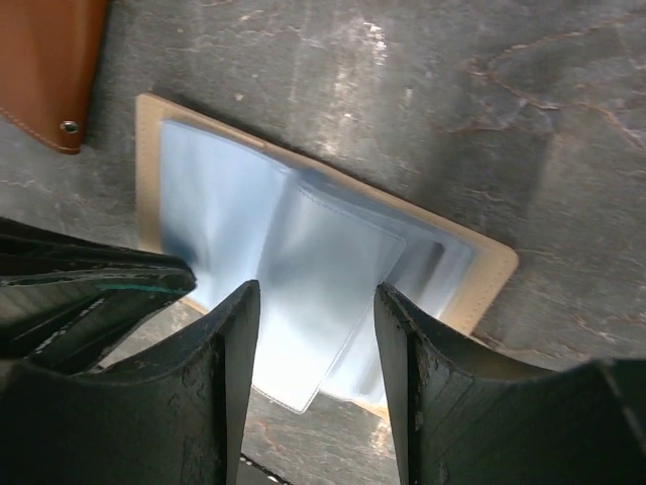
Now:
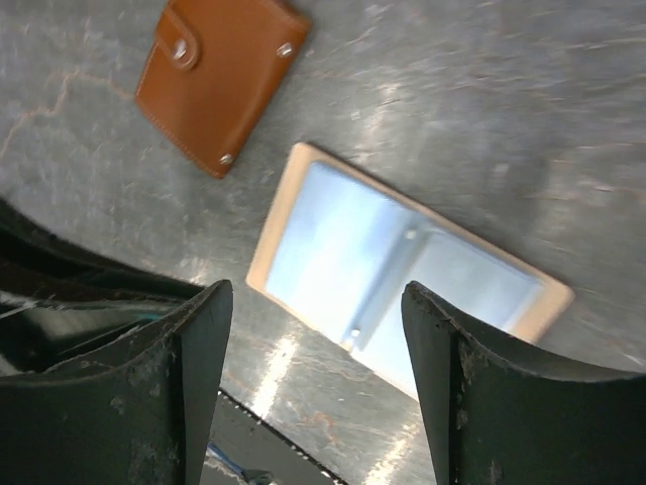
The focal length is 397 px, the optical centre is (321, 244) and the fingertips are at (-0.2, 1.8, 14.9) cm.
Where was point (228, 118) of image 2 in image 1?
[54, 69]
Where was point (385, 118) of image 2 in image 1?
[246, 43]
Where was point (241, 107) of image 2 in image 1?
[64, 51]
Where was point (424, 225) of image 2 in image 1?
[318, 186]
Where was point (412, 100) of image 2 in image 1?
[275, 11]
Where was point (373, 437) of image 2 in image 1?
[314, 439]
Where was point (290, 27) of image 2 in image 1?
out of view
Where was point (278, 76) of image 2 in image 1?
[100, 2]
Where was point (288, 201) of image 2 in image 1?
[153, 173]
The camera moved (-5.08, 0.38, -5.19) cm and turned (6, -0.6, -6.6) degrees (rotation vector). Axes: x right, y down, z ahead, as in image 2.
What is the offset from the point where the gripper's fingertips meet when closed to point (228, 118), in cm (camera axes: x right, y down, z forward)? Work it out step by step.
Match in image 1: (54, 69)
Lens distortion: small
With the camera's turn undone = (54, 69) rotated by (-6, 0.6, 6.6) degrees = (90, 90)
Shift in x = 90 - 228 = -138 px
Pixels from centre = 90 - 321 = -231 px
Depth = (focal length * move right - pixels from centre * move ahead) / shift = (397 * (-5.08) - (-231) * (-5.19)) / (-138) = (-2016.76 - 1198.89) / (-138) = -3215.65 / (-138) = 23.3 cm
Right of the camera = (x - centre x) * depth / focal length = (228 - 321) * 23.3 / 397 = -5.5 cm
Down from the camera = (y - centre y) * depth / focal length = (118 - 244) * 23.3 / 397 = -7.4 cm
Offset = (right, down, depth) - fingertips = (-5.5, -7.4, 23.3) - (-0.2, 1.8, 14.9) = (-5.3, -9.2, 8.4) cm
Is that point where the fingertips would close? no
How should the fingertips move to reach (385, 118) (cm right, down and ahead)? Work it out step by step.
Match in image 1: (246, 43)
Lens distortion: small
With the camera's turn undone = (246, 43) rotated by (-6, 0.6, 6.6) degrees = (274, 86)
Shift in x = 274 - 385 = -111 px
Pixels from centre = 274 - 321 = -47 px
Depth = (focal length * move right - pixels from centre * move ahead) / shift = (397 * (-5.08) - (-47) * (-5.19)) / (-111) = (-2016.76 - 243.93) / (-111) = -2260.69 / (-111) = 20.4 cm
Right of the camera = (x - centre x) * depth / focal length = (385 - 321) * 20.4 / 397 = 3.3 cm
Down from the camera = (y - centre y) * depth / focal length = (118 - 244) * 20.4 / 397 = -6.5 cm
Offset = (right, down, depth) - fingertips = (3.3, -6.5, 20.4) - (-0.2, 1.8, 14.9) = (3.5, -8.3, 5.5) cm
Is that point where the fingertips would close? no
